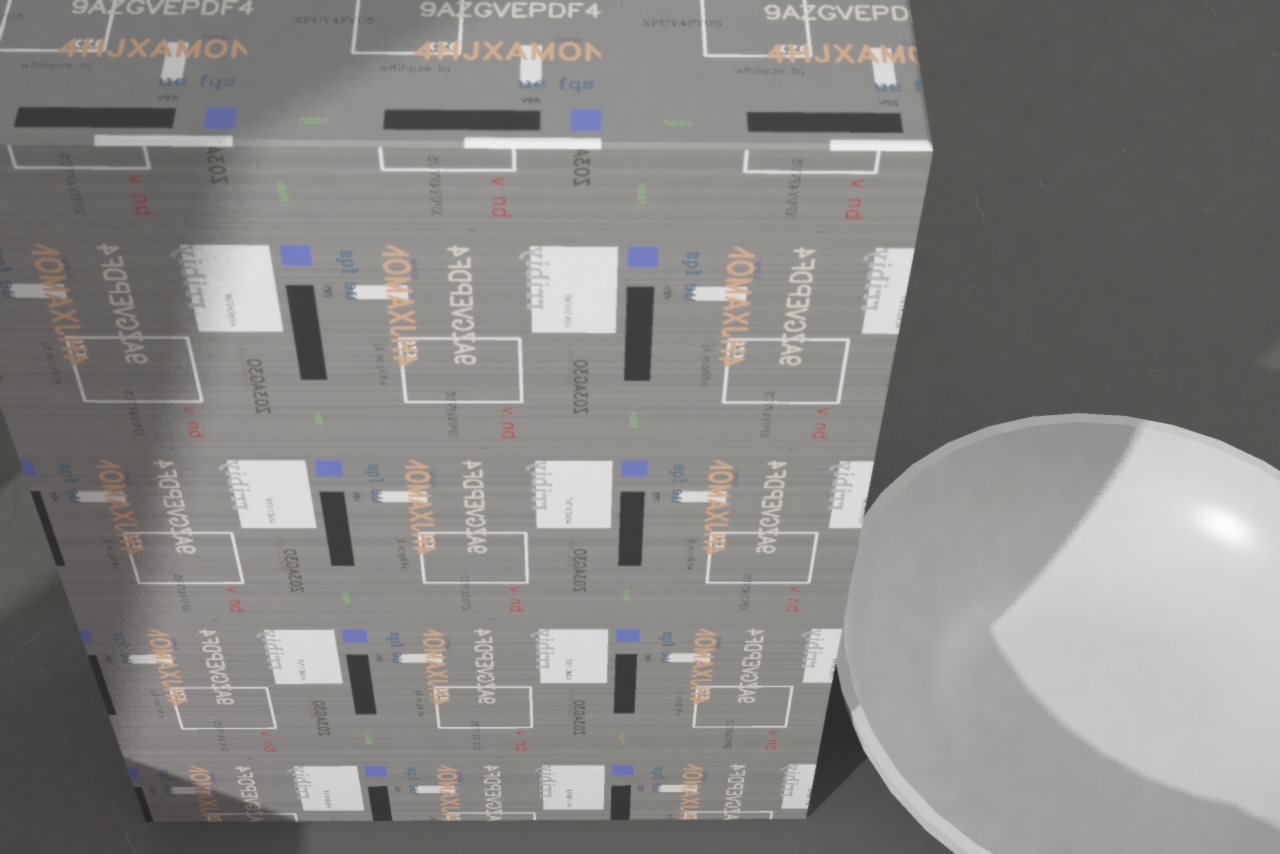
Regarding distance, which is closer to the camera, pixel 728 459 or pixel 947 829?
pixel 728 459

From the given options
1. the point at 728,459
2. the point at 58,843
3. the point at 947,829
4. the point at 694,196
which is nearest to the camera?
the point at 694,196

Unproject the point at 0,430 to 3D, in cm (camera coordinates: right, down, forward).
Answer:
(-18.1, 0.1, 56.5)

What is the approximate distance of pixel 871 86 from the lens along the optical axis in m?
0.327

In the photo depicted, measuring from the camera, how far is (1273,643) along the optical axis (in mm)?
519

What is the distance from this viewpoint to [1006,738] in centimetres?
50.6

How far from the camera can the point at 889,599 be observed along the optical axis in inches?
20.27

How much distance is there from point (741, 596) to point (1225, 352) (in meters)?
0.243

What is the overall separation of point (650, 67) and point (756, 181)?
0.026 m

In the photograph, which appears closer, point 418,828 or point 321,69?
point 321,69

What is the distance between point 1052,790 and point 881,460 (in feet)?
0.369

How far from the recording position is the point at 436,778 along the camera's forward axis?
47.4cm

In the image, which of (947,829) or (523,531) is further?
(947,829)

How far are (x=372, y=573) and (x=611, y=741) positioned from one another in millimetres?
85

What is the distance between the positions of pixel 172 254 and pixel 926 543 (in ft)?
0.829

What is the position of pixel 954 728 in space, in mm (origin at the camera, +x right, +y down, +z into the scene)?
(80, 77, 507)

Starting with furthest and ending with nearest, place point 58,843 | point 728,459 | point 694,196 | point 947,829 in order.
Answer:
1. point 58,843
2. point 947,829
3. point 728,459
4. point 694,196

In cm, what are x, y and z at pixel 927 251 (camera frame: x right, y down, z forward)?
(8.9, -5.5, 61.9)

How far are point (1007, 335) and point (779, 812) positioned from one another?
180mm

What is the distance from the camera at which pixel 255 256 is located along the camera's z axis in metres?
0.335

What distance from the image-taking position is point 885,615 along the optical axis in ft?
1.681

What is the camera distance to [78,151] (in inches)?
12.43

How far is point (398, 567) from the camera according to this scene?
40.6 centimetres
